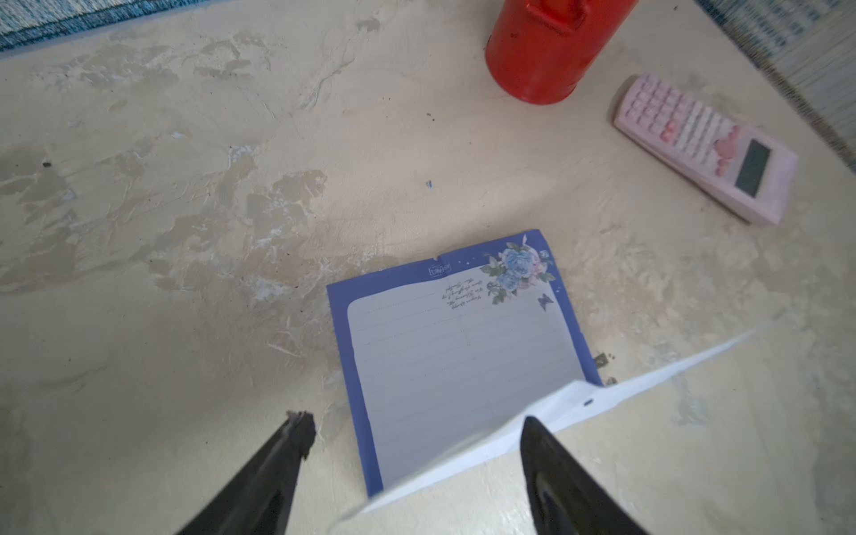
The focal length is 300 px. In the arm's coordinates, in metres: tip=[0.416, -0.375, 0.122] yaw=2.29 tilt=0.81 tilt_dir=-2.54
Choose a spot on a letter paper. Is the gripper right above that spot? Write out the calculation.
Letter paper: at (453, 360)
Where the gripper would land: (395, 400)
Gap right in the image ≈ 0.037 m
Gap up in the image ≈ 0.023 m
Image right, in the arm's axes = (cos(yaw), sin(yaw)) = (cos(2.29), sin(2.29)) = (-0.659, 0.752)
Image up, in the arm's axes = (-sin(yaw), cos(yaw)) = (-0.752, -0.659)
Move = gap right * image right + gap up * image up = 0.037 * (-0.659, 0.752) + 0.023 * (-0.752, -0.659) = (-0.042, 0.013) m
Goal = tip + move = (0.416, -0.375) + (-0.042, 0.013) = (0.374, -0.362) m
Length of the move = sqrt((-0.042)^2 + 0.013^2) = 0.044 m
Lined up (within 0.02 m)? 0.044 >= 0.02, so no
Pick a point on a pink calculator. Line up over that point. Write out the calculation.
Pink calculator: at (705, 149)
Where the gripper would land: (395, 400)
Gap right in the image ≈ 0.262 m
Gap up in the image ≈ 0.184 m
Image right, in the arm's axes = (cos(yaw), sin(yaw)) = (cos(2.29), sin(2.29)) = (-0.659, 0.752)
Image up, in the arm's axes = (-sin(yaw), cos(yaw)) = (-0.752, -0.659)
Move = gap right * image right + gap up * image up = 0.262 * (-0.659, 0.752) + 0.184 * (-0.752, -0.659) = (-0.311, 0.076) m
Goal = tip + move = (0.416, -0.375) + (-0.311, 0.076) = (0.105, -0.299) m
Length of the move = sqrt((-0.311)^2 + 0.076^2) = 0.320 m
Lined up before moving (within 0.02 m)? 0.320 >= 0.02, so no
